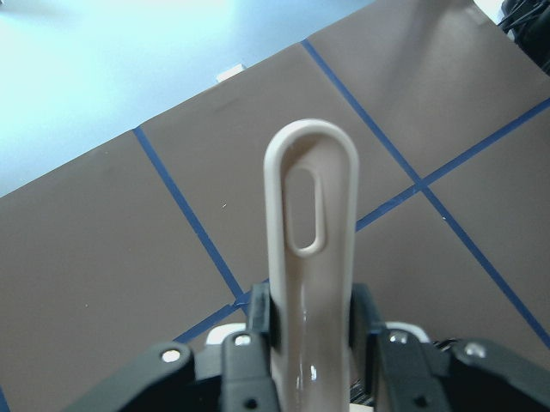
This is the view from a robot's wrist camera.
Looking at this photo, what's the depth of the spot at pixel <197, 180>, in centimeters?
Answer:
Roughly 44.8 centimeters.
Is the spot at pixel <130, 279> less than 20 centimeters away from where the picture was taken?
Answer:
no
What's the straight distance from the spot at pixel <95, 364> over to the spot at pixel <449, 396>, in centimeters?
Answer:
They're about 38.8 centimeters apart.
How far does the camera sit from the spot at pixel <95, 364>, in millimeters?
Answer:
It's roughly 383 millimeters from the lens.
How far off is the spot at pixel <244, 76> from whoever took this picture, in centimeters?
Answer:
Looks like 49.3 centimeters.
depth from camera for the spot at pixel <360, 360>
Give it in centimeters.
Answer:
Around 13.4 centimeters.
